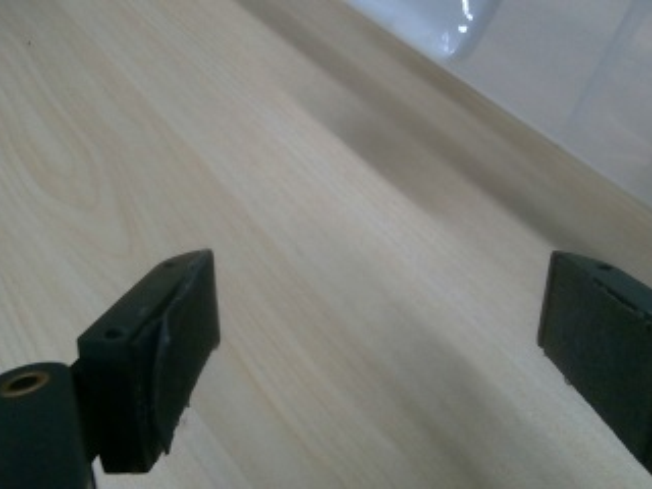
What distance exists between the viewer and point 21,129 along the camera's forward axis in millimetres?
212

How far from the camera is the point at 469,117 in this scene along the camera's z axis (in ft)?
0.60

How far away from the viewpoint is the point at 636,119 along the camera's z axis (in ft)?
0.56

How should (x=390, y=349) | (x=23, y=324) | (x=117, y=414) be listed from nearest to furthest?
(x=117, y=414)
(x=390, y=349)
(x=23, y=324)

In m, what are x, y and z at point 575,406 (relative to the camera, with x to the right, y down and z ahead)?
(0.078, 0.051, 0.136)

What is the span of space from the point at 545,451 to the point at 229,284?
0.12 meters

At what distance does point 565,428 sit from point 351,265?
0.09 metres

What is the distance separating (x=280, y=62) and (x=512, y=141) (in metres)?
0.11

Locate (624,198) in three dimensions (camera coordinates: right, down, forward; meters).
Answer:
(0.110, -0.017, 0.160)

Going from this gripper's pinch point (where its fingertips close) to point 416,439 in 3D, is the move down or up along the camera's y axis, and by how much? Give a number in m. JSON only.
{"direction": "down", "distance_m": 0.055}

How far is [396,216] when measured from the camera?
6.65 inches

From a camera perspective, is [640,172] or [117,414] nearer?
[117,414]

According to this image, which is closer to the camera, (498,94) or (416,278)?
(416,278)

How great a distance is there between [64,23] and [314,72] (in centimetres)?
14.3

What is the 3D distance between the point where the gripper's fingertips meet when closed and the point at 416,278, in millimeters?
52

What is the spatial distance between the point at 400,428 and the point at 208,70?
176 millimetres

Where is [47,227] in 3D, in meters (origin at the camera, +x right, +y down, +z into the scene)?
(-0.117, -0.007, 0.189)

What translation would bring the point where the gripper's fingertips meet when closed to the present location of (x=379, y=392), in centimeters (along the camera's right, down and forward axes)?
(0.6, 4.2, 3.4)

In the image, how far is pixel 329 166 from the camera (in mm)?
182

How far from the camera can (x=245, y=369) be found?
0.15 metres

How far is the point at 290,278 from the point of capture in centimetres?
16.5

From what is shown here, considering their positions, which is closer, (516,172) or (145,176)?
(516,172)

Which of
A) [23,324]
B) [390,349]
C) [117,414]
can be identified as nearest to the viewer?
[117,414]

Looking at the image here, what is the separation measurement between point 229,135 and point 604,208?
0.15 m

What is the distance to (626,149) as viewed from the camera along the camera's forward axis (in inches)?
6.58

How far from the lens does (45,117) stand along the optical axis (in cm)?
21.3

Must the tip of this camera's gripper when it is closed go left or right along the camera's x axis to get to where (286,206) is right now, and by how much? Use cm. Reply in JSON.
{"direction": "left", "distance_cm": 2.7}
